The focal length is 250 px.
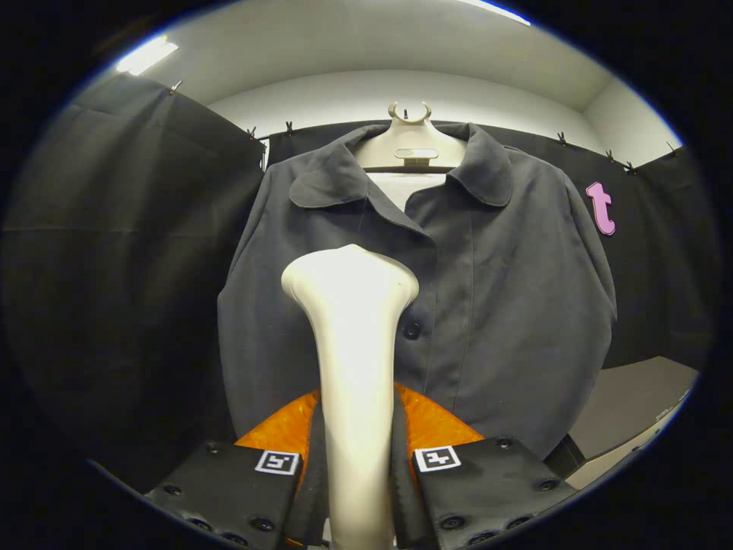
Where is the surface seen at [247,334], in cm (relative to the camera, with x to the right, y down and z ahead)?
(-12.5, 7.0, 23.4)

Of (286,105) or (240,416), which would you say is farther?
(286,105)

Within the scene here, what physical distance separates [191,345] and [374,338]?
81.3cm

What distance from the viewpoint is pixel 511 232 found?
0.224 metres

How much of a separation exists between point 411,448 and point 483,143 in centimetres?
31.9

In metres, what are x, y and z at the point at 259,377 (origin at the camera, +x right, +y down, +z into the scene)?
(-0.114, 0.125, 0.229)

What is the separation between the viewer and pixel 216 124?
0.745 m

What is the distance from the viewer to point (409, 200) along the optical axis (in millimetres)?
248

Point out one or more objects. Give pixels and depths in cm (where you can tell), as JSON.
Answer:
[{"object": "garment steamer", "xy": [353, 321], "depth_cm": 12.5}, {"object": "dark grey buttoned shirt", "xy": [497, 305], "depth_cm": 21.7}, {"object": "pale hanger", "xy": [410, 144]}]

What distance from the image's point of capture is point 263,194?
0.927 ft

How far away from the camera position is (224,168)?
85.1cm

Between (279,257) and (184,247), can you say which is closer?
(279,257)

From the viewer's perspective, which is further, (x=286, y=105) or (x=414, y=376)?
(x=286, y=105)

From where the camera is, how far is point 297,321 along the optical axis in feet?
0.795

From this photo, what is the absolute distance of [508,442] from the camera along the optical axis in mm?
58

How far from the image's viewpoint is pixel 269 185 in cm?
29.1

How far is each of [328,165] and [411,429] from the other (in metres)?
0.293

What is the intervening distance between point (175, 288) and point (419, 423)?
79.0 centimetres
